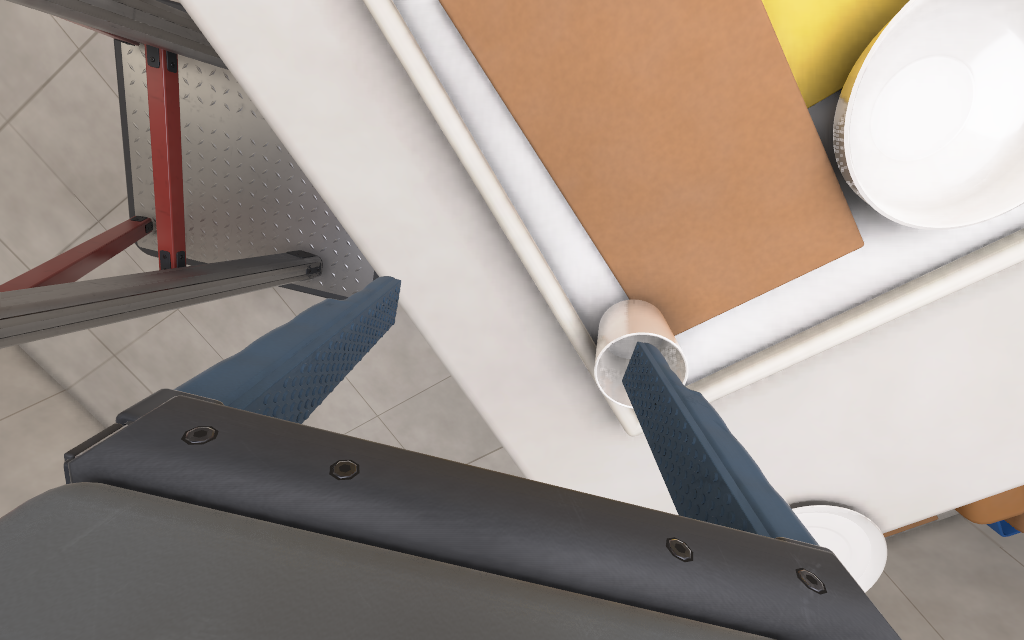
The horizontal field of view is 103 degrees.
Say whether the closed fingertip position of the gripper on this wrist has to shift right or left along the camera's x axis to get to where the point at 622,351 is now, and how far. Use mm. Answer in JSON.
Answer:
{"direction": "right", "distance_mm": 106}

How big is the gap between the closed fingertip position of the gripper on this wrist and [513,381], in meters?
0.239

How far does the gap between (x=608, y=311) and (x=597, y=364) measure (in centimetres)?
7.1

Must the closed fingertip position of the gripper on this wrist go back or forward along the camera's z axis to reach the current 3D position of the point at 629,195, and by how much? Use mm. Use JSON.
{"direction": "forward", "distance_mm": 135}

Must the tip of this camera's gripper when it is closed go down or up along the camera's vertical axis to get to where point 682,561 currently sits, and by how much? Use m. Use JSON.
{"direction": "down", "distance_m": 0.034}

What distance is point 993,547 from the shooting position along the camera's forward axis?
1.220m

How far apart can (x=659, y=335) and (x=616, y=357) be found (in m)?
0.092

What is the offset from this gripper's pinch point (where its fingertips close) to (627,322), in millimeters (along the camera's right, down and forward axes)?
(93, -4, 126)

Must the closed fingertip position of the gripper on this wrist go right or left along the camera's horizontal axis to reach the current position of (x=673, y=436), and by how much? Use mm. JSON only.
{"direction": "right", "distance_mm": 56}

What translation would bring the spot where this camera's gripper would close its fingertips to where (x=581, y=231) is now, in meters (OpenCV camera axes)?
(0.061, -0.086, 0.163)

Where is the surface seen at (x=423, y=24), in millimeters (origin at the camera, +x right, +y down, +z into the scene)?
(-70, -233, 323)

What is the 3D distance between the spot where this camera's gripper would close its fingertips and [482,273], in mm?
202

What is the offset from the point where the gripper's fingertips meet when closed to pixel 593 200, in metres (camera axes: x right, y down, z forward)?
(0.068, -0.108, 0.142)

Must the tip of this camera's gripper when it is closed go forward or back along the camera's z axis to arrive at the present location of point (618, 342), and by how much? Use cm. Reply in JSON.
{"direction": "forward", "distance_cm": 18.6}

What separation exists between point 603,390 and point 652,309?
0.285 feet

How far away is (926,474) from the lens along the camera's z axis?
1.484ft

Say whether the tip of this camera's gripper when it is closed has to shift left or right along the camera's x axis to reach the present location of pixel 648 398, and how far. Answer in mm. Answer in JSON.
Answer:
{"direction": "right", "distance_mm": 57}

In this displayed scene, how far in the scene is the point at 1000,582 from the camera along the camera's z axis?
1152mm

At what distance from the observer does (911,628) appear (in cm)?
117.1

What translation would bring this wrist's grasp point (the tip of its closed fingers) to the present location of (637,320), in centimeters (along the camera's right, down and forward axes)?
(10.1, -0.6, 12.5)
